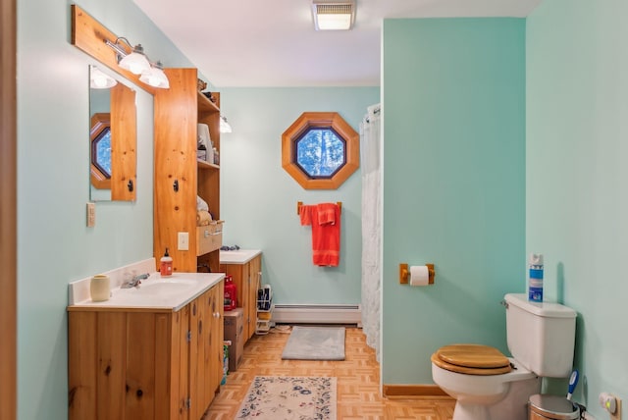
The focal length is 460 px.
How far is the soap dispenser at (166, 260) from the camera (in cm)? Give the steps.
Edge pixels: (166, 248), (166, 276)
Real span ≈ 16.8 cm
Apparent span = 276 - 248 = 28 px
Depth = focal length · real span / apparent span = 460 · 16.8 / 28 = 276.0 cm
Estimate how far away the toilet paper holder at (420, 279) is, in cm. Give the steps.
Edge pixels: (398, 274), (435, 274)
Real span ≈ 23.0 cm
Apparent span = 435 - 398 = 37 px
Depth = focal length · real span / apparent span = 460 · 23.0 / 37 = 285.9 cm
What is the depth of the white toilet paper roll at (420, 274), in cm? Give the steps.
Edge pixels: (419, 265), (419, 286)
Real span ≈ 12.7 cm
Apparent span = 286 - 265 = 21 px
Depth = focal length · real span / apparent span = 460 · 12.7 / 21 = 278.2 cm
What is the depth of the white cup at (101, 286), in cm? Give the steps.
Edge pixels: (100, 274), (100, 302)
Real span ≈ 12.5 cm
Apparent span = 302 - 274 = 28 px
Depth = focal length · real span / apparent span = 460 · 12.5 / 28 = 205.4 cm
